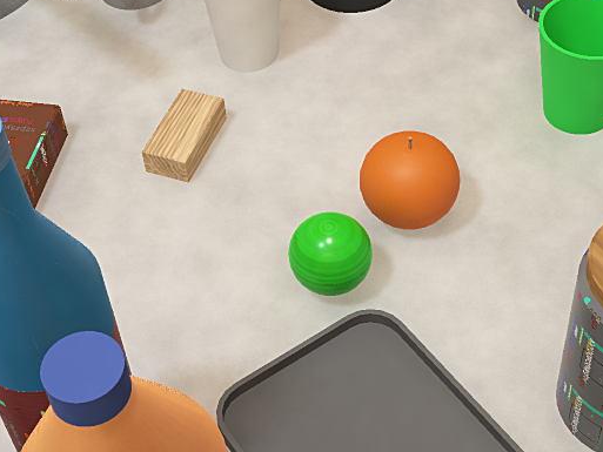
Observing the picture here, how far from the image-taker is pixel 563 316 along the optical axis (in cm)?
79.9

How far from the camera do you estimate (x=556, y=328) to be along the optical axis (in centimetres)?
79.4

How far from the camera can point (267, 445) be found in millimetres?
745

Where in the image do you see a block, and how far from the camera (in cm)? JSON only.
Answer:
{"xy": [185, 135], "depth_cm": 89.4}

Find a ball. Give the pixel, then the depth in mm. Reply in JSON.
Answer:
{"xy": [330, 254], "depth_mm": 779}

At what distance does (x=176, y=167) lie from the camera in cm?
88.5

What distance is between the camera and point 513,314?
803mm

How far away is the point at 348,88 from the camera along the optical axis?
95.1 cm

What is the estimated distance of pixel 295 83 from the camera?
95.8cm
